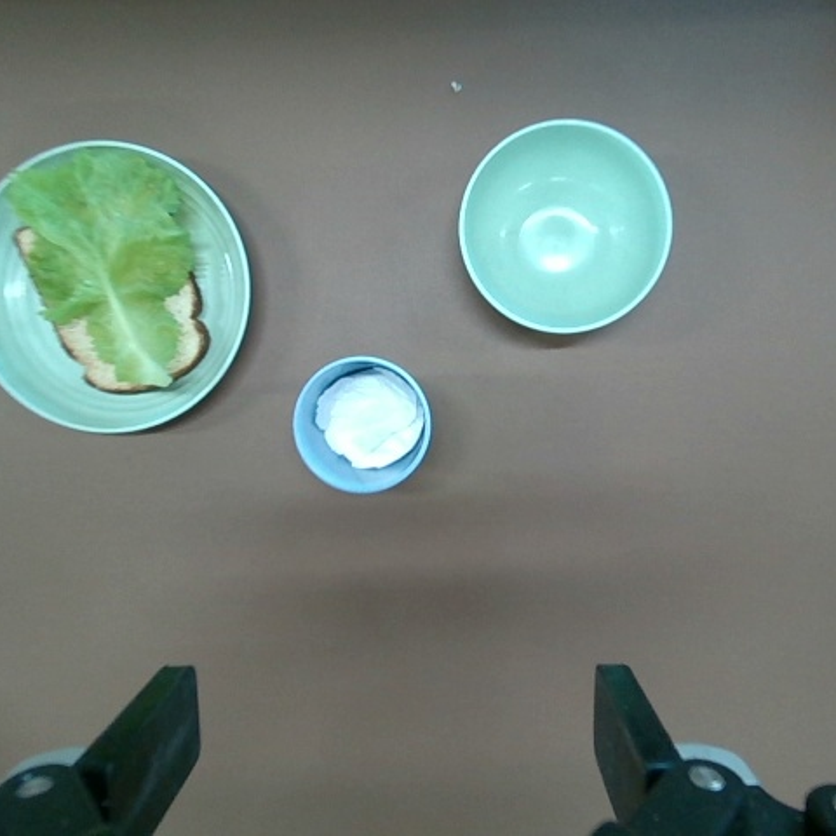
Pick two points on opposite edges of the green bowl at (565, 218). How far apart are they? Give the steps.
True span ~ 13.5 cm
Edge pixels: (491, 151), (640, 300)
Apparent span = sqrt((640 - 491)**2 + (300 - 151)**2) = 211 px
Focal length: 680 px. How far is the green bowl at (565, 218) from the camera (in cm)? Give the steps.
Distance from the camera = focal length * true span / apparent span = 680 * 13.5 / 211 = 43.5 cm
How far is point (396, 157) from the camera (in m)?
0.481
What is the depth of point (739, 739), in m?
0.503
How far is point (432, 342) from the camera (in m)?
0.488
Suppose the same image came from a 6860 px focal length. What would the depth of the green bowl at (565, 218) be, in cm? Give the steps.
Distance from the camera = focal length * true span / apparent span = 6860 * 13.5 / 211 = 438.9 cm
